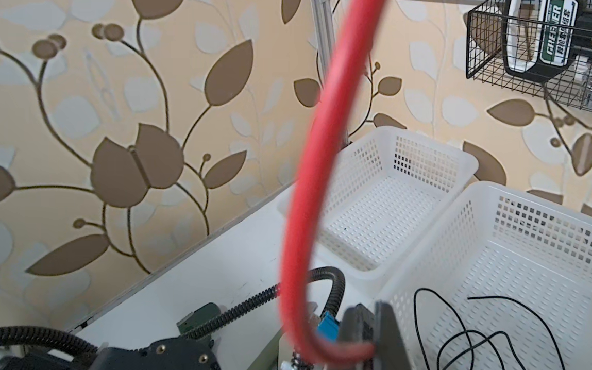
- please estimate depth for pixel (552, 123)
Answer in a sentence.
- The camera sees pixel (552, 123) at a depth of 497 mm.
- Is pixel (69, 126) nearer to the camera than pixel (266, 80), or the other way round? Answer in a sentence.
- Between pixel (266, 80) and pixel (69, 126), the lens is nearest to pixel (69, 126).
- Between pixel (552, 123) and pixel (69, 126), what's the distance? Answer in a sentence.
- Pixel (552, 123) and pixel (69, 126) are 791 mm apart.
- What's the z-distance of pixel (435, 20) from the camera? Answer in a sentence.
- Measured from the camera, pixel (435, 20) is 579 mm away.
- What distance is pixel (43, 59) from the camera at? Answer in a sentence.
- From the look of it, pixel (43, 59) is 581 mm from the camera.
